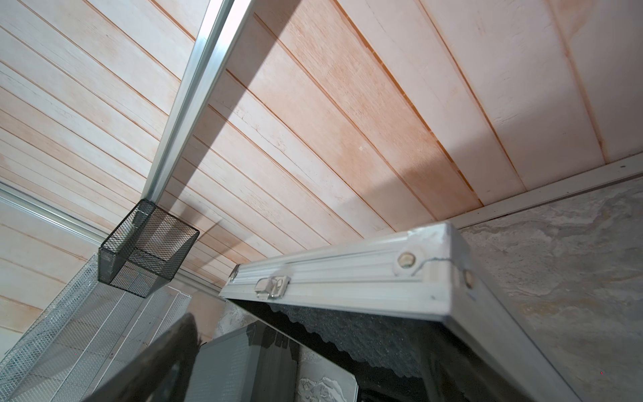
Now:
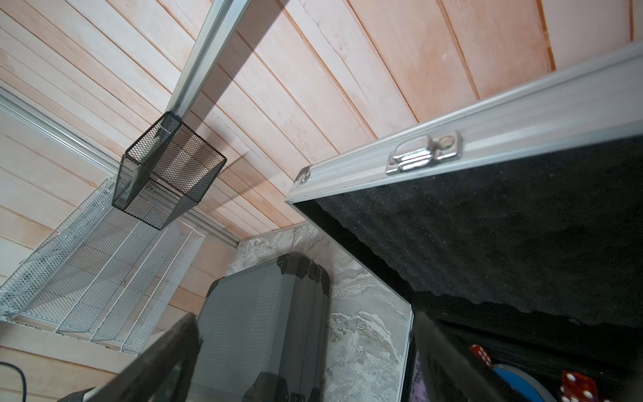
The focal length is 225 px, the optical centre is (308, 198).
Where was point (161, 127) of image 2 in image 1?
[138, 210]
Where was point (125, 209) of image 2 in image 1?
[110, 283]
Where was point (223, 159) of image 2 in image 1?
[196, 232]
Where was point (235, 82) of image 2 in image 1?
[199, 169]
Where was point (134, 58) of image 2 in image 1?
[112, 156]
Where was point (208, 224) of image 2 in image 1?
[196, 281]
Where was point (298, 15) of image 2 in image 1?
[239, 124]
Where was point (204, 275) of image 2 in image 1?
hidden
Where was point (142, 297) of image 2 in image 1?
hidden
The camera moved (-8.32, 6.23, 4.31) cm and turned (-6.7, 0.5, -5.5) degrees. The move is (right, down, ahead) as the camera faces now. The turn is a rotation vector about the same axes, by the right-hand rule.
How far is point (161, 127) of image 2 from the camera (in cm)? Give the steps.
In image 1: (138, 210)
Lens distortion: small
Without the rotation = (138, 210) rotated by (6.7, -0.5, 5.5) degrees = (135, 167)
Parallax in y = 167 - 127 = 40 px
Pixels from centre = 167 - 198 = -31 px
Depth = (focal length · move down - pixels from centre · move ahead) / parallax = (225 · 6.23 - (-31) · 4.31) / 40 = (1401.75 - (-133.61)) / 40 = 1535.36 / 40 = 38.4 cm
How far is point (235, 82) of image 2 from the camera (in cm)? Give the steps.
In image 1: (199, 169)
Lens distortion: small, but non-square pixels can throw off triangulation
Depth ≈ 38.3 cm
